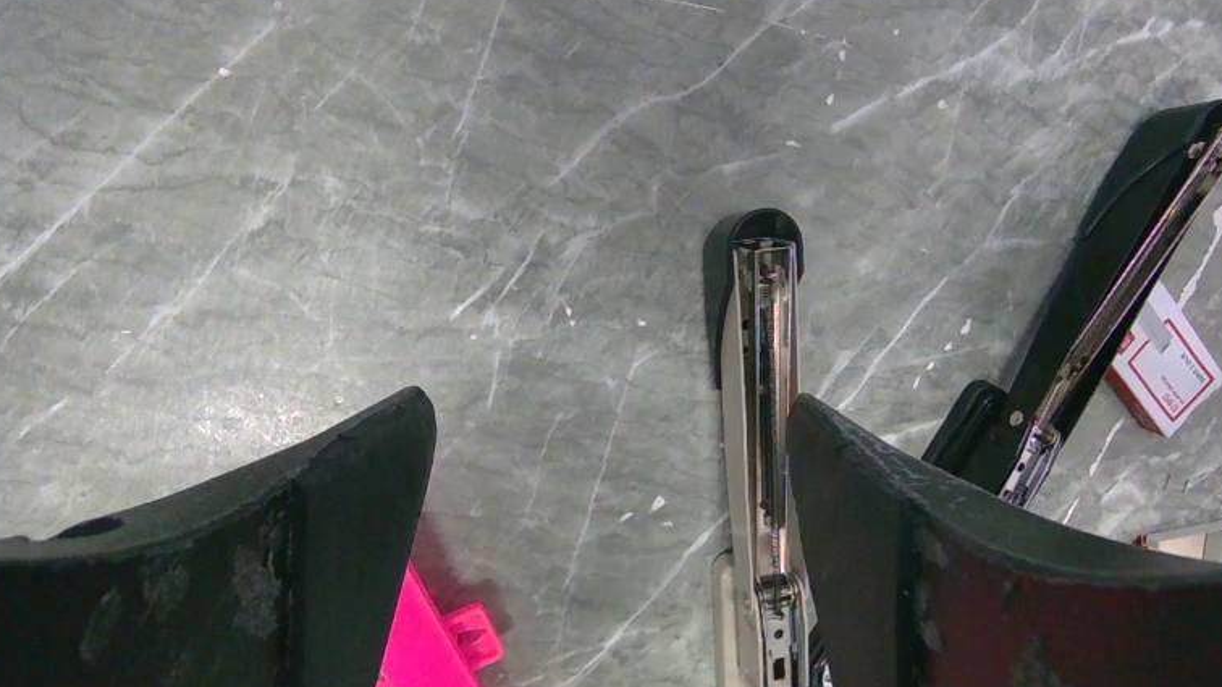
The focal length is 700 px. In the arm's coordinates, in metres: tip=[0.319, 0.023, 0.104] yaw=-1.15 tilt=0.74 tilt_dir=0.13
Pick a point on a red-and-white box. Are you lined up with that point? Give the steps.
Red-and-white box: at (1164, 377)
Spot straight below the gripper: (549, 317)
Offset right in the picture ≈ 0.266 m
Offset up in the picture ≈ -0.033 m
Picture right, in the arm's axes = (cos(yaw), sin(yaw)) = (cos(-1.15), sin(-1.15)) = (0.408, -0.913)
Picture up, in the arm's axes = (-sin(yaw), cos(yaw)) = (0.913, 0.408)
Move = offset right × picture right + offset up × picture up = 0.266 × (0.408, -0.913) + (-0.033) × (0.913, 0.408) = (0.078, -0.256) m
New position = tip + move = (0.319, 0.023) + (0.078, -0.256) = (0.397, -0.233) m
Length of the move = √(0.078² + (-0.256)²) = 0.268 m
Lined up (within 0.02 m)? 0.268 ≥ 0.02, so no
